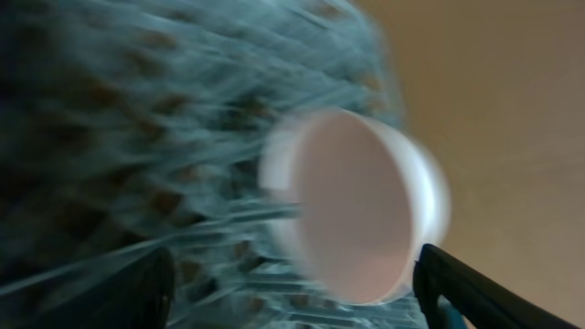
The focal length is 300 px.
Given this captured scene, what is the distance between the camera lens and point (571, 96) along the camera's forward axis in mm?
412

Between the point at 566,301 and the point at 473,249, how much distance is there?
129 millimetres

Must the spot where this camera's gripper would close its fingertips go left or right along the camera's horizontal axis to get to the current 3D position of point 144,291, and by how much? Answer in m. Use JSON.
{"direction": "left", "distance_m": 0.039}

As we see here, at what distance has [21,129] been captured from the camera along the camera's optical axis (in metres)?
0.165

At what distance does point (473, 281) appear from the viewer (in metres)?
0.068

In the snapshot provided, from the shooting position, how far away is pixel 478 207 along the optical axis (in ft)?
1.627

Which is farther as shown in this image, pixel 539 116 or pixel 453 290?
pixel 539 116

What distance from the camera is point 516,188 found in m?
0.461

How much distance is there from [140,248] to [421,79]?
0.515 metres

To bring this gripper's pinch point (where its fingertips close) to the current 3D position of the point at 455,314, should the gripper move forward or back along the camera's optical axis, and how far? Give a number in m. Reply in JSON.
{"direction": "back", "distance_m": 0.027}

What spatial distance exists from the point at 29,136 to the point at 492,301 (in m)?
0.222

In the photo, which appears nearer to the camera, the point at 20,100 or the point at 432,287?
the point at 432,287

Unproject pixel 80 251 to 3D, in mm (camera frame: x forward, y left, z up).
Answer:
(173, 123, -52)

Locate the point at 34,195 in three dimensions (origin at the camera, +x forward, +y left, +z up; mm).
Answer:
(163, 142, -18)

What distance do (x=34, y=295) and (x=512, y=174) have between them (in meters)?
0.577

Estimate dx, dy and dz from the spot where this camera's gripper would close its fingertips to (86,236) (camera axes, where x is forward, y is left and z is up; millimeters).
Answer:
(82, 122, -9)

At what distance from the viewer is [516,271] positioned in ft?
1.551

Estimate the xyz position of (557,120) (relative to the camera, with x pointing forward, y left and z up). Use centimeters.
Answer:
(42.4, -38.6, 6.2)

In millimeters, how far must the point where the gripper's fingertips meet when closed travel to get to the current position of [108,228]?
147

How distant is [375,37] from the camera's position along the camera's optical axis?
1.416 feet

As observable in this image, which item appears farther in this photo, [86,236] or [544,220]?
[544,220]

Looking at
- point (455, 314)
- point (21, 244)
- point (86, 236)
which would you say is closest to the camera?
point (455, 314)

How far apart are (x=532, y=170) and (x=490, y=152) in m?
0.061

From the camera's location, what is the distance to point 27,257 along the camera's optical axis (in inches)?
6.10

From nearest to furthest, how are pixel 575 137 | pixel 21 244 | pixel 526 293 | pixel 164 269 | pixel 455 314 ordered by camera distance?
pixel 455 314
pixel 164 269
pixel 21 244
pixel 575 137
pixel 526 293

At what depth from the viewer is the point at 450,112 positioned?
19.95 inches

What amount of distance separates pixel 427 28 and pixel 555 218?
0.362m
